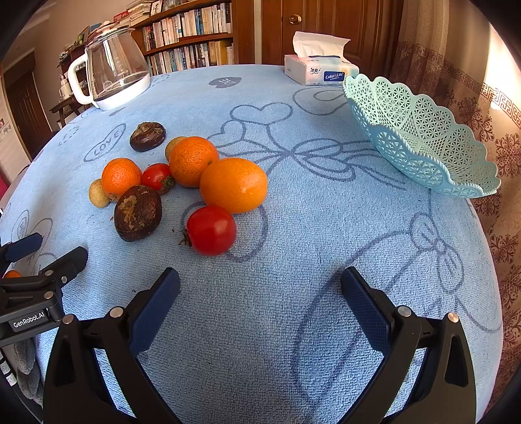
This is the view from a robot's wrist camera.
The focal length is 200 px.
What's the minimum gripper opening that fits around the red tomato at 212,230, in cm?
3 centimeters.
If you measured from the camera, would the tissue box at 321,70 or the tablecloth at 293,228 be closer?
The tablecloth.
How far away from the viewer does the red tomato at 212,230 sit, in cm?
10 centimeters.
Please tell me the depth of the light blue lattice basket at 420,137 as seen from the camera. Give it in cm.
20 centimeters.
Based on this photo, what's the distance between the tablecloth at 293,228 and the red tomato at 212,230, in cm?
5 centimeters.
